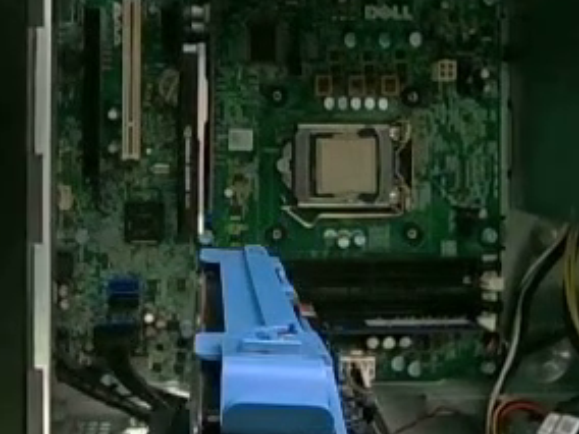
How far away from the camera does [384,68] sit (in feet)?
1.451

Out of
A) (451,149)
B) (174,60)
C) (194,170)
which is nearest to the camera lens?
(194,170)

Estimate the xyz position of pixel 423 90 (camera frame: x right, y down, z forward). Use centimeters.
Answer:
(7.2, -7.0, 44.6)

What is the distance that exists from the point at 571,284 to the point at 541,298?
0.034 metres

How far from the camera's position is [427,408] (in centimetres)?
47.0

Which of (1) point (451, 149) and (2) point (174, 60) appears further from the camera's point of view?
(1) point (451, 149)

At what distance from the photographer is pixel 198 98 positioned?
36.1cm

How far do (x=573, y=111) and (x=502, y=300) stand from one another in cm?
12.3

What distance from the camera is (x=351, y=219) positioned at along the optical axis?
44.8cm

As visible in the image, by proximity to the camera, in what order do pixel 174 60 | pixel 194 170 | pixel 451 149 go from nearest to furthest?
pixel 194 170 → pixel 174 60 → pixel 451 149

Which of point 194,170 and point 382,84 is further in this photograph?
point 382,84

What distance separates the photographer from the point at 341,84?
44.0cm

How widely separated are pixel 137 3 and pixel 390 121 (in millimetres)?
150

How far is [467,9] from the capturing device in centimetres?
44.6

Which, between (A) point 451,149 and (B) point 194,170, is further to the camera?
(A) point 451,149

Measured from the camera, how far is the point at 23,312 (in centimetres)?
27.8

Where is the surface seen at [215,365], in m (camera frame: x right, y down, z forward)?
(-0.014, 0.028, 0.154)

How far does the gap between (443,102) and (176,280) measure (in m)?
0.174

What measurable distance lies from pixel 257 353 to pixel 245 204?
0.293 m

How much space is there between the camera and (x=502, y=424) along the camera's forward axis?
1.478 feet

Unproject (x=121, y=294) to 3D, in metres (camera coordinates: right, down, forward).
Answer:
(-0.089, 0.041, 0.428)

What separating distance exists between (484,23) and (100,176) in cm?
22.6

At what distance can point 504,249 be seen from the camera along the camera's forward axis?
1.551 feet
